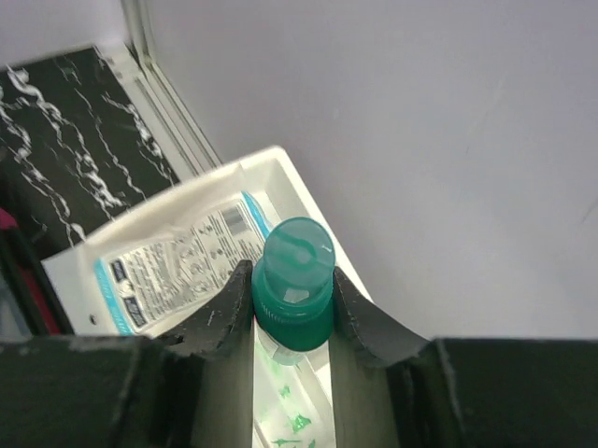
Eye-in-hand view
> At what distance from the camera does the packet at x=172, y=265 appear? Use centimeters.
approx. 23.8 centimeters
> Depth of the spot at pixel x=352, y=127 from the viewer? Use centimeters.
approx. 28.7 centimeters
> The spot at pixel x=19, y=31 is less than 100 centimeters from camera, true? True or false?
true
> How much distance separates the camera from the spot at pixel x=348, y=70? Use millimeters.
approx. 261 millimeters
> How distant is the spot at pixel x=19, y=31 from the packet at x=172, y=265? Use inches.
approx. 20.0 inches
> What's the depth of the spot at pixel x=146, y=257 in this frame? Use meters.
approx. 0.240 meters
